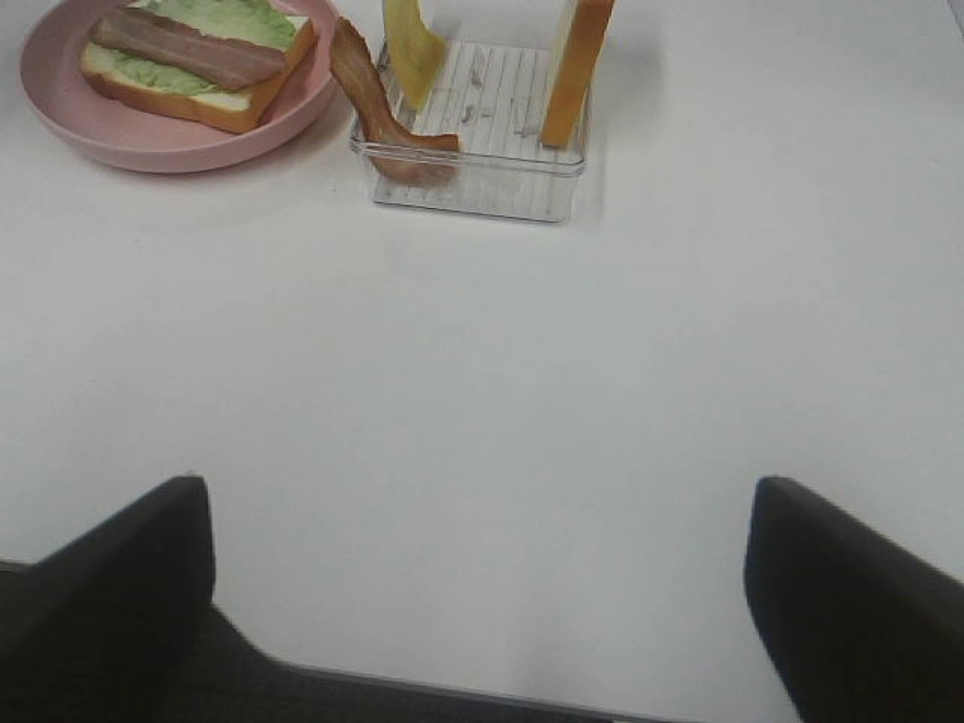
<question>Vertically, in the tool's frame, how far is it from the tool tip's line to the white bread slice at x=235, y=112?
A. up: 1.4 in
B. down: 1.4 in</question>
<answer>A</answer>
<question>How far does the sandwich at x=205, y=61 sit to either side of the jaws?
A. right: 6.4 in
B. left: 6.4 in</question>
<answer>B</answer>
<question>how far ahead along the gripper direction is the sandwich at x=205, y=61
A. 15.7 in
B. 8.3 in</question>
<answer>A</answer>
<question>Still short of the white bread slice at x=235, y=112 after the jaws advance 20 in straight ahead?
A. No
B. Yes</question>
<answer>A</answer>
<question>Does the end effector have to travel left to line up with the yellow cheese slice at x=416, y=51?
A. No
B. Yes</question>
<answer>B</answer>
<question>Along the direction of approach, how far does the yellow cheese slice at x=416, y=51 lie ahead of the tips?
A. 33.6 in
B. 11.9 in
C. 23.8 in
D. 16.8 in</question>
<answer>D</answer>
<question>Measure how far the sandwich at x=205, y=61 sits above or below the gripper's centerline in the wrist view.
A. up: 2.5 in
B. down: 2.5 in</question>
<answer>A</answer>
